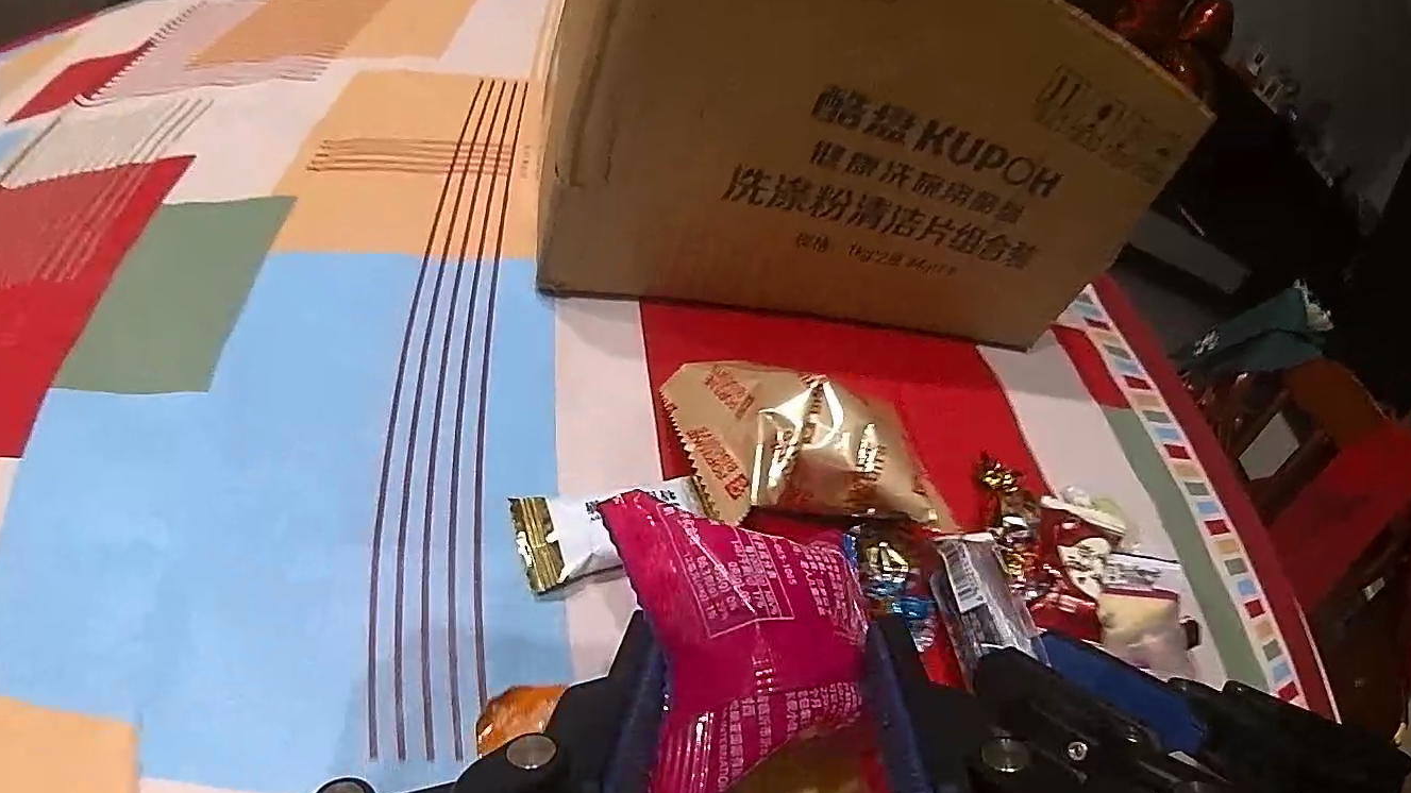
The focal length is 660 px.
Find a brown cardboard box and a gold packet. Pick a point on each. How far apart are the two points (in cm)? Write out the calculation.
Brown cardboard box: pixel (813, 105), depth ≈ 16.9 cm
Gold packet: pixel (772, 437), depth ≈ 16.9 cm
Difference across the image ≈ 9.8 cm
Depth difference = 16.9 - 16.9 = 0.0 cm
Total distance = √(difference across the image² + depth difference²) = √(9.8² + 0.0²) = 9.8 cm
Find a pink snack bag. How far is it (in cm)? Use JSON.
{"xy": [760, 624], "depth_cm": 11.7}
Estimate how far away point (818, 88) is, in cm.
16.4
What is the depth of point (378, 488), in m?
0.15
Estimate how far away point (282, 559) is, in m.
0.13
